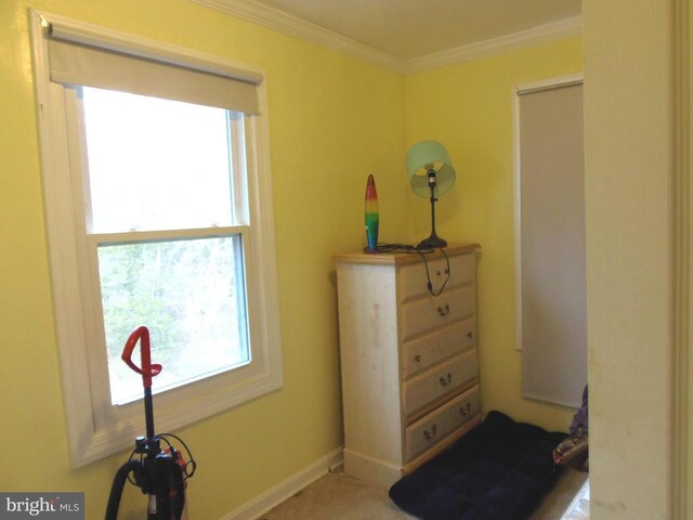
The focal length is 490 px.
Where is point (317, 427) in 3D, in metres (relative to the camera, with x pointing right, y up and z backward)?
(-0.15, -0.88, -2.58)

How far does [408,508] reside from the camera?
2166 mm

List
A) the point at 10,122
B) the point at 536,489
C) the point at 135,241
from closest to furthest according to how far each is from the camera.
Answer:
the point at 10,122 → the point at 135,241 → the point at 536,489

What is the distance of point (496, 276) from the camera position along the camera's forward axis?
2.89 metres

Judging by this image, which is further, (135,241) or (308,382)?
(308,382)

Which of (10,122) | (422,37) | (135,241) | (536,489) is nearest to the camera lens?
(10,122)

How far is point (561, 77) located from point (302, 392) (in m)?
2.11

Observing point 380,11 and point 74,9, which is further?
point 380,11

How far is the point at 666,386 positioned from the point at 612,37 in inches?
14.7

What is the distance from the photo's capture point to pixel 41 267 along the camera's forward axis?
1577mm

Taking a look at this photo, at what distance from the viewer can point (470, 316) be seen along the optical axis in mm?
2859

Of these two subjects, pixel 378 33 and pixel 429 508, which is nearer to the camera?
pixel 429 508

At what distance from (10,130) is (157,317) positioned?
0.82 metres

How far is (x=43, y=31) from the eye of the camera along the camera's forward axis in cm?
154

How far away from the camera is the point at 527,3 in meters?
2.30

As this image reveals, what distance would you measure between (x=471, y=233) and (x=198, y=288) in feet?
5.45

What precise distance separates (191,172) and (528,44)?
192cm

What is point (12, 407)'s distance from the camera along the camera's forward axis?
5.00 feet

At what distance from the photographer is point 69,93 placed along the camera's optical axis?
1.63m

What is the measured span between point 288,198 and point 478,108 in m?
1.30

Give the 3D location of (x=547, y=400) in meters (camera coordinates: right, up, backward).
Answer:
(1.12, -0.79, -2.75)

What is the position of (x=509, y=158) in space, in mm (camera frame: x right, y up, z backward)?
(923, 573, -2779)

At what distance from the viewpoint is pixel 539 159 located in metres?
2.67
